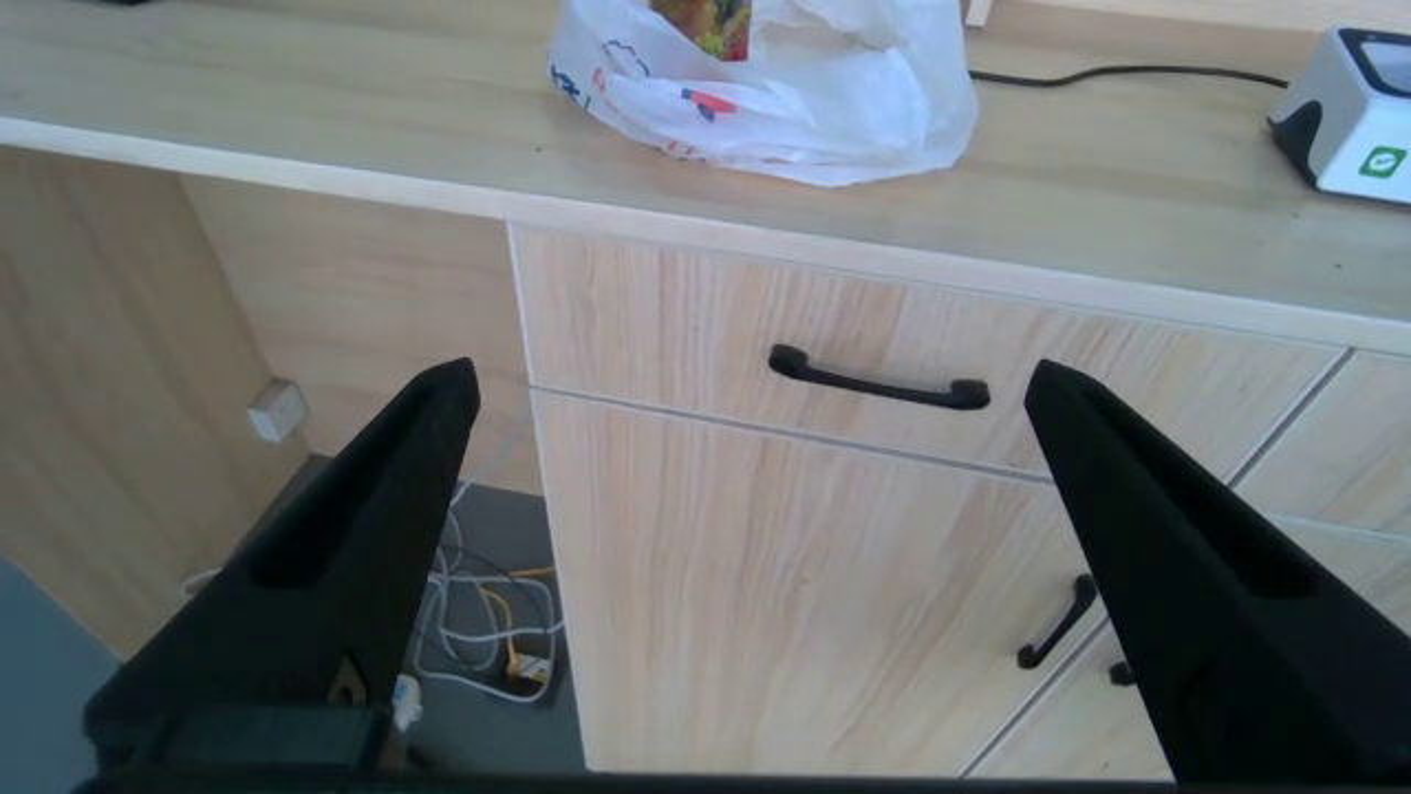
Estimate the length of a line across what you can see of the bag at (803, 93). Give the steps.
Real span: about 24.4 cm
Edges: (567, 93), (973, 93)
Span in the image = 973 - 567 = 406 px
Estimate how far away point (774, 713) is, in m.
0.77
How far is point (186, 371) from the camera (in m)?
1.09
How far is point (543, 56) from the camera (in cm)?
54.0
